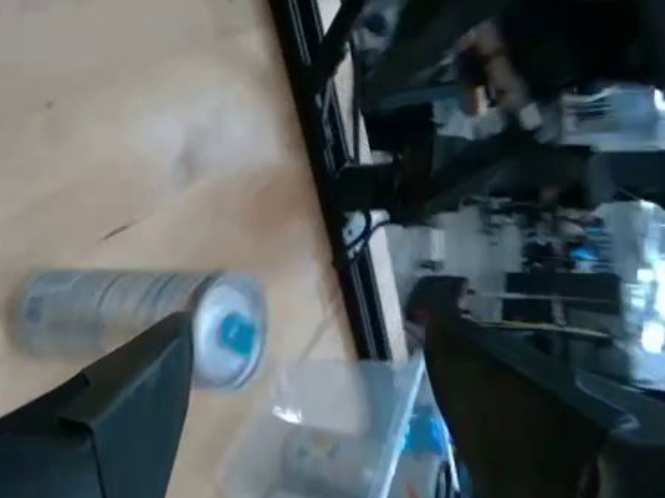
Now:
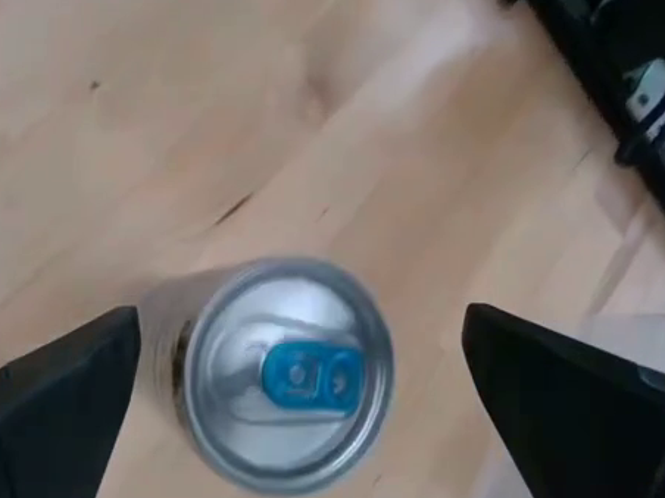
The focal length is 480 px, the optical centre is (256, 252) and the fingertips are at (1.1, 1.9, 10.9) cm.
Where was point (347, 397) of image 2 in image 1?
[247, 348]
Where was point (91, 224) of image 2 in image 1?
[19, 211]
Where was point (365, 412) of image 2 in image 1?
[250, 357]
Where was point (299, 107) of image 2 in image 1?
[173, 173]
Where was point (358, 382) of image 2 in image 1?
[250, 342]
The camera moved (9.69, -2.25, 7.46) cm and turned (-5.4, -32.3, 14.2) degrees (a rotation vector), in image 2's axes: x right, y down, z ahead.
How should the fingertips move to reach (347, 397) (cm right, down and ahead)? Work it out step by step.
Match in image 1: (247, 348)
Lens distortion: small
Without the rotation = (247, 348) rotated by (5.4, 32.3, -14.2) degrees = (566, 275)
Shift in x = 566 - 347 = 219 px
Pixels from centre = 566 - 256 = 310 px
Depth = (focal length * move right - pixels from centre * move ahead) / shift = (480 * 9.69 - 310 * 7.46) / 219 = (4651.2 - 2312.6) / 219 = 2338.6 / 219 = 10.7 cm
Right of the camera = (x - centre x) * depth / focal length = (347 - 256) * 10.7 / 480 = 2.0 cm
Down from the camera = (y - centre y) * depth / focal length = (397 - 252) * 10.7 / 480 = 3.2 cm
From the fingertips = (right, down, depth) - fingertips = (2.0, 3.2, 10.7) - (1.1, 1.9, 10.9) = (0.9, 1.3, -0.2) cm
Between the fingers? maybe
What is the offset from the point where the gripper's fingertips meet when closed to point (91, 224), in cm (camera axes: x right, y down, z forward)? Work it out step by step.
Match in image 1: (19, 211)
Lens distortion: small
Without the rotation = (19, 211) rotated by (5.4, 32.3, -14.2) degrees = (296, 193)
Shift in x = 296 - 91 = 205 px
Pixels from centre = 296 - 256 = 40 px
Depth = (focal length * move right - pixels from centre * move ahead) / shift = (480 * 9.69 - 40 * 7.46) / 205 = (4651.2 - 298.4) / 205 = 4352.8 / 205 = 21.2 cm
Right of the camera = (x - centre x) * depth / focal length = (91 - 256) * 21.2 / 480 = -7.3 cm
Down from the camera = (y - centre y) * depth / focal length = (224 - 252) * 21.2 / 480 = -1.2 cm
From the fingertips = (right, down, depth) - fingertips = (-7.3, -1.2, 21.2) - (1.1, 1.9, 10.9) = (-8.4, -3.1, 10.3) cm
Between the fingers? no
